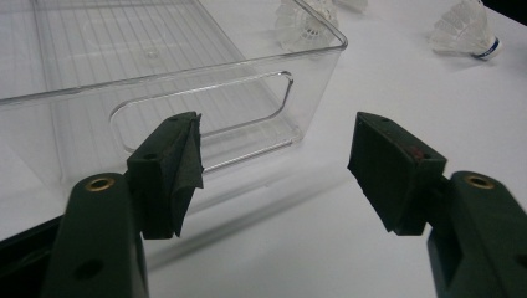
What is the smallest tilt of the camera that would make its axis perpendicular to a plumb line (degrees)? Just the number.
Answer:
50
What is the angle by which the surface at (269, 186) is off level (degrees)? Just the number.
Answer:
0
